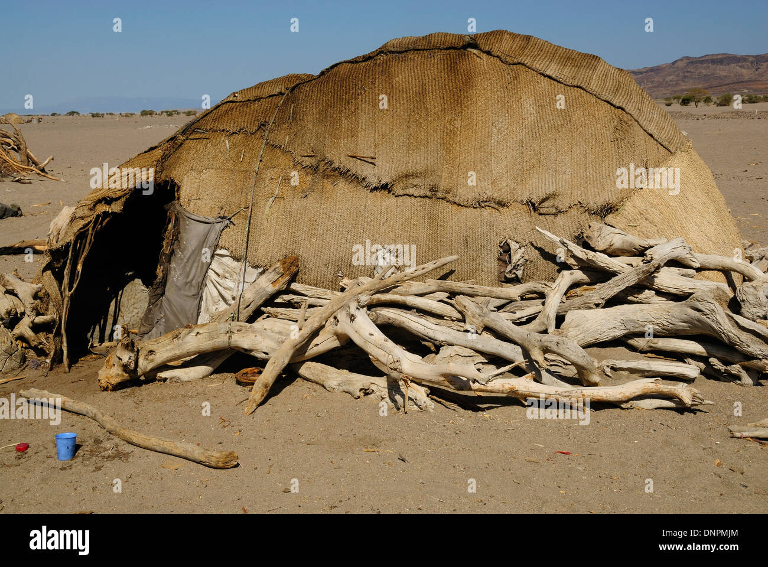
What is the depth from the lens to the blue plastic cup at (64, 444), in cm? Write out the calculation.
Edge pixels: (65, 432), (65, 460)
Real span across the line of sight ≈ 24.1 cm
Span in the image = 460 − 432 = 28 px
Focal length ≈ 600 px
Depth = focal length × real span ÷ span in the image = 600 × 24.1 ÷ 28 = 516.4 cm
